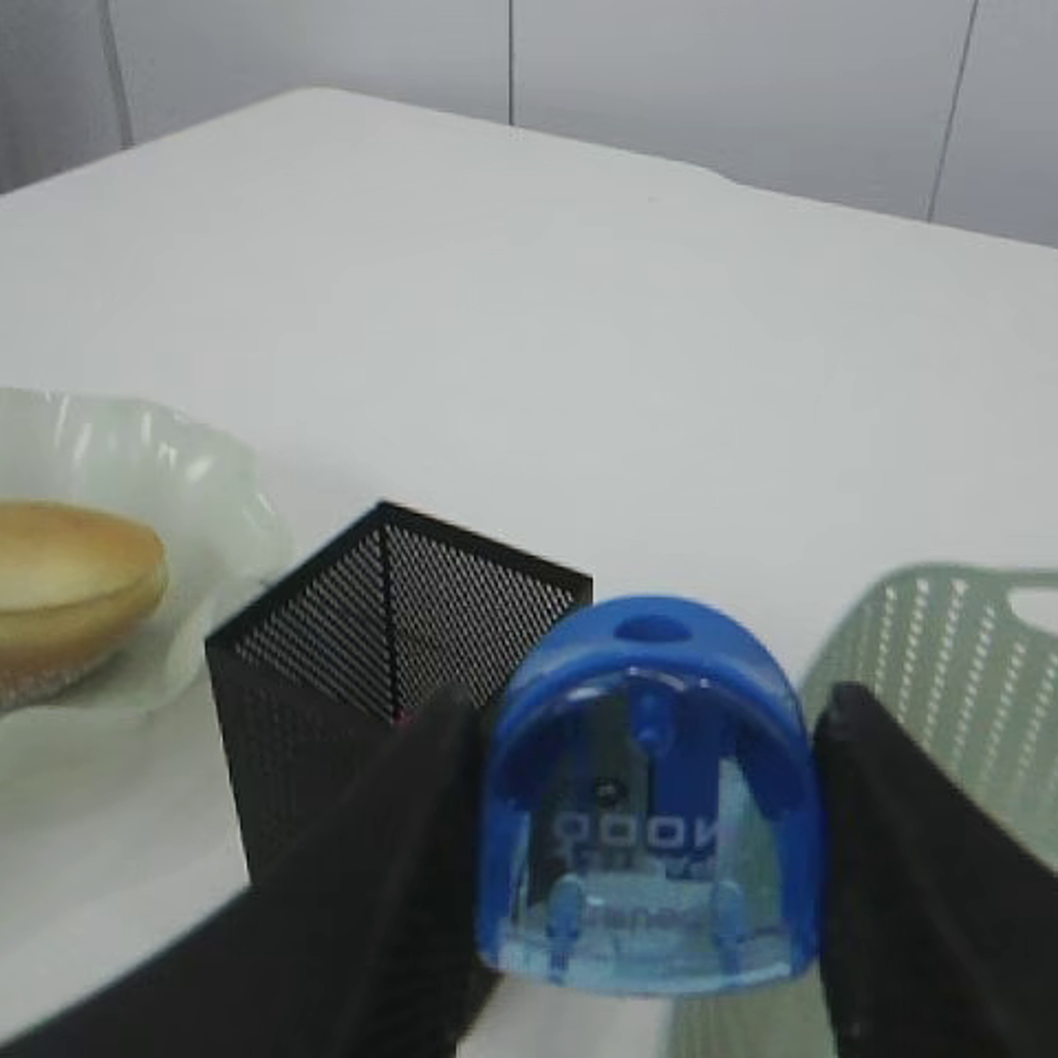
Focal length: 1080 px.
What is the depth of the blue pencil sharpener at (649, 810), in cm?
11.4
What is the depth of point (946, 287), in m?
0.754
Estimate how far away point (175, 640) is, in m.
0.387
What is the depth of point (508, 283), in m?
0.708
